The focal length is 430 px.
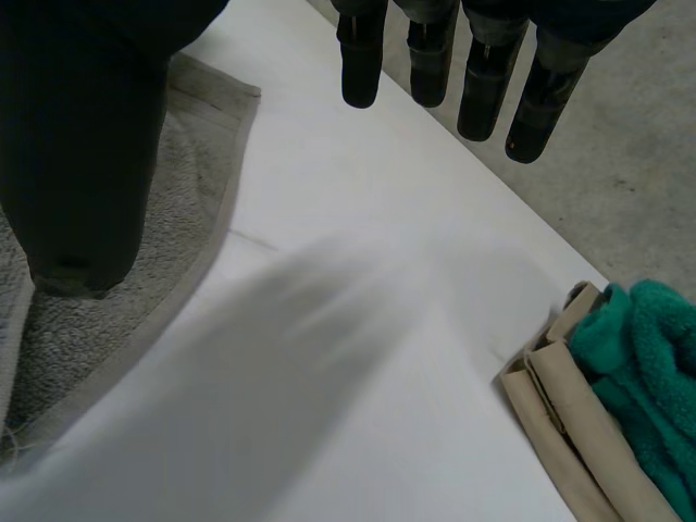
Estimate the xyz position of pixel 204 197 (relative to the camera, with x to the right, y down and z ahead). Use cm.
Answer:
(-9.1, -3.9, 28.1)

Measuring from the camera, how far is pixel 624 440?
0.266m

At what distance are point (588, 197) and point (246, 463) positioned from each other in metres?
0.609

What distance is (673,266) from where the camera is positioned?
58.6 centimetres

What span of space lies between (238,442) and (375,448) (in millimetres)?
75

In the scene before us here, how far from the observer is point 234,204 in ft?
0.954

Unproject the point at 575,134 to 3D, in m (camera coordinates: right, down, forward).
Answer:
(0.326, -0.173, 0.599)

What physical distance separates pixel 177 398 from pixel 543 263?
1.533 feet

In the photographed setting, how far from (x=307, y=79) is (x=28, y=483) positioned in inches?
17.97

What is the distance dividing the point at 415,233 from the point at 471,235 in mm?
96

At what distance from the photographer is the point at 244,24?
1.664 ft

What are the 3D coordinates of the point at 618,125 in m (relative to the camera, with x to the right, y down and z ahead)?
(0.367, -0.177, 0.569)

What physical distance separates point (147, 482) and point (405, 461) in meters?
0.130

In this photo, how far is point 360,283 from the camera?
1.009ft

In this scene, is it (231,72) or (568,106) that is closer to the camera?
(231,72)

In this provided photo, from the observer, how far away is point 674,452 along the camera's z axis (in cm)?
24.8

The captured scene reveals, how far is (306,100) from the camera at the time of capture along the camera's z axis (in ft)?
1.496

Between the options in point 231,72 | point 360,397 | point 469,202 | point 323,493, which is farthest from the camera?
point 469,202

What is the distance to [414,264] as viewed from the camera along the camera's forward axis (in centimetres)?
36.2

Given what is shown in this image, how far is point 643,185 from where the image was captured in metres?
0.575

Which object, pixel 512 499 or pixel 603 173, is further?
pixel 603 173

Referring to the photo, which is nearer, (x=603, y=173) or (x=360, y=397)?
(x=360, y=397)

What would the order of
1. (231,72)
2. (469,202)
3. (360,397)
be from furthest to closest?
(469,202) > (231,72) > (360,397)
